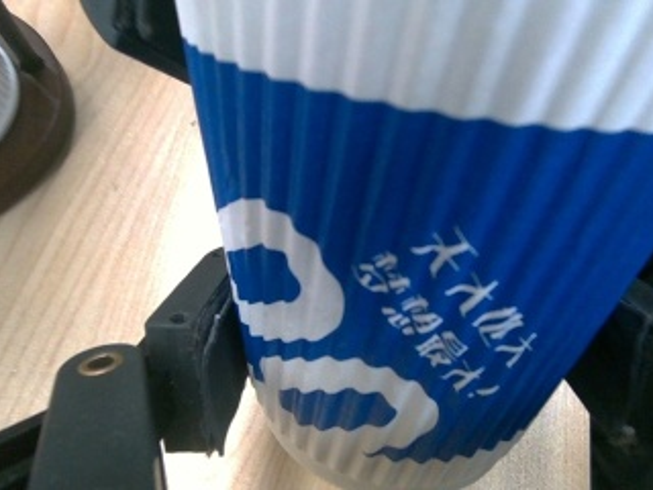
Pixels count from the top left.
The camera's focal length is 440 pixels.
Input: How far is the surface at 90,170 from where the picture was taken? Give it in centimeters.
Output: Close to 17.0 cm.
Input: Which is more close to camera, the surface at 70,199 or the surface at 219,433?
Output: Looks like the surface at 219,433.
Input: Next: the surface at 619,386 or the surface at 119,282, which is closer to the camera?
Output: That would be the surface at 619,386.
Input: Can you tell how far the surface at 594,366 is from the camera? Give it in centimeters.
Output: Roughly 7.6 cm from the viewpoint.
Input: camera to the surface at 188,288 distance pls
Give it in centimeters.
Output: It's about 7.8 cm away.
